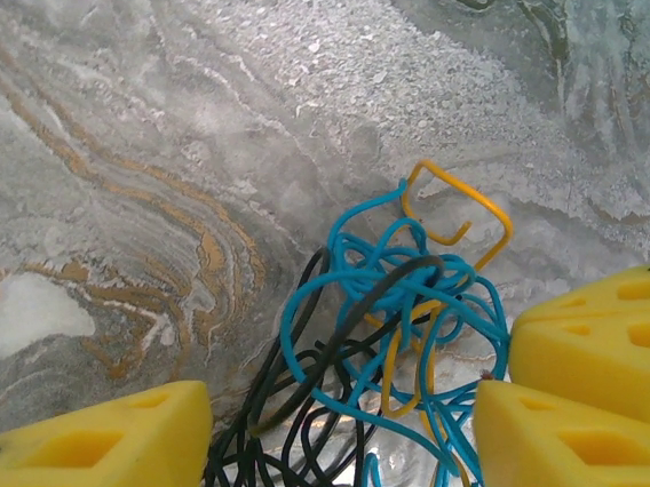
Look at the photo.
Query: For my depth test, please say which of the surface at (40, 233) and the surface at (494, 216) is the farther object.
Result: The surface at (494, 216).
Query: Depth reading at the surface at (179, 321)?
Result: Approximately 11.3 cm.
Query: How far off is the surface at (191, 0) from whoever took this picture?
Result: Approximately 12.0 cm.
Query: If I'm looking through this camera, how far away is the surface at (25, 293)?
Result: Approximately 10.1 cm.
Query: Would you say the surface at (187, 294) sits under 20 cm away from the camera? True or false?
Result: True.
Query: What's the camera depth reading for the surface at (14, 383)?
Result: Approximately 9.9 cm.
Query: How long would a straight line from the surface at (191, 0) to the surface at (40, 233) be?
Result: Approximately 7.2 cm.
